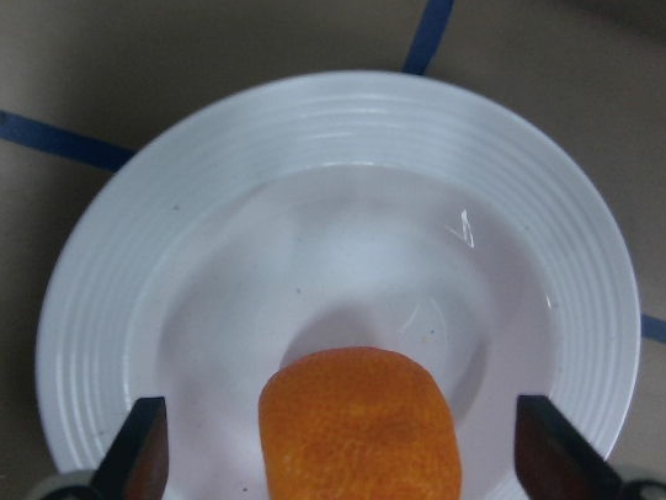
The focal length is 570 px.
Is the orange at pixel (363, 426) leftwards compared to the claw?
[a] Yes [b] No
b
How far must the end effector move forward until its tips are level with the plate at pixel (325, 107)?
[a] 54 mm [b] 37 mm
b
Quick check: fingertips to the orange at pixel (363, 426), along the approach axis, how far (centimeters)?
1.7 cm.
